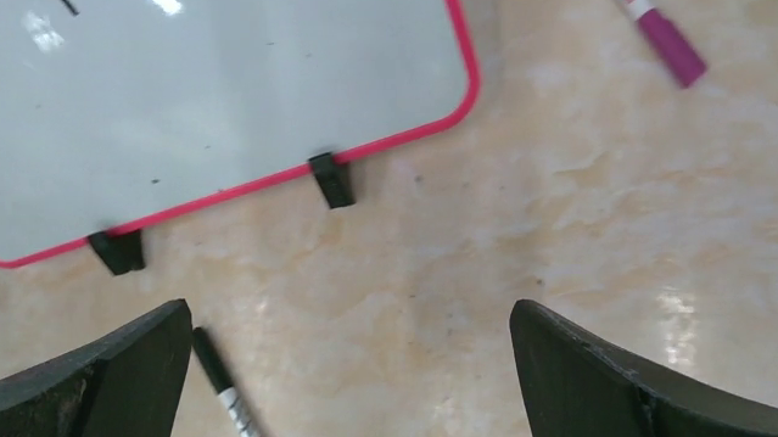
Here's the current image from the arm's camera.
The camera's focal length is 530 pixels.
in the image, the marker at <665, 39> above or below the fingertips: above
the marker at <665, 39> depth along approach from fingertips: 15.0 cm
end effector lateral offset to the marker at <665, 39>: right: 14.5 cm
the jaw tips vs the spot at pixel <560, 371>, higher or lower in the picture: higher
